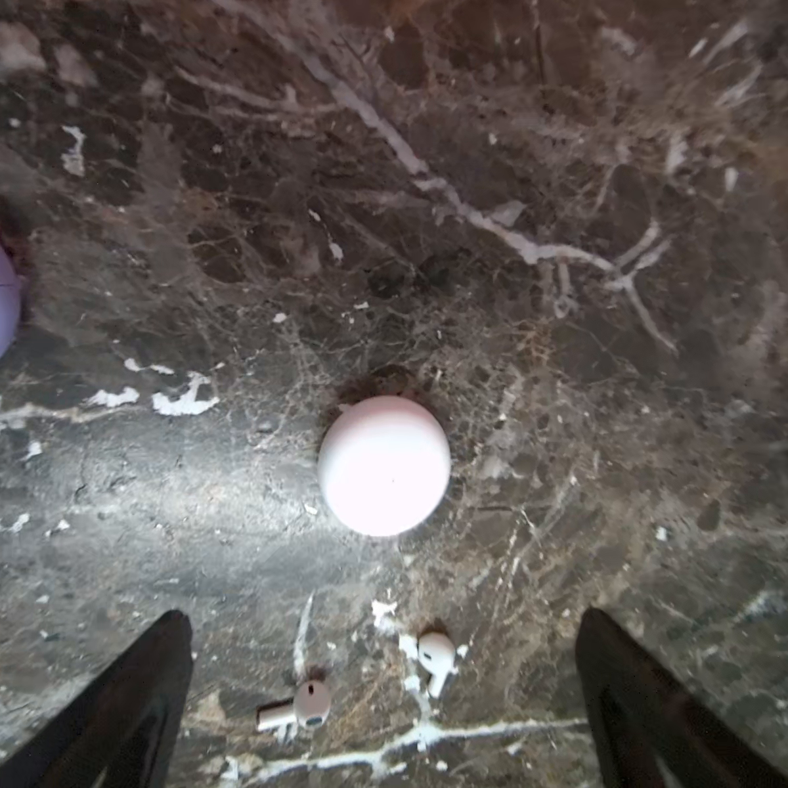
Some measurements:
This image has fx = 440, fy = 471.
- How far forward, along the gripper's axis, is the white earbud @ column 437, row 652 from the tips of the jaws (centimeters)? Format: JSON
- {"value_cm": 6.2}
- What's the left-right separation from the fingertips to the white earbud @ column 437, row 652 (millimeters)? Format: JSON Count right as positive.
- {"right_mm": 25}
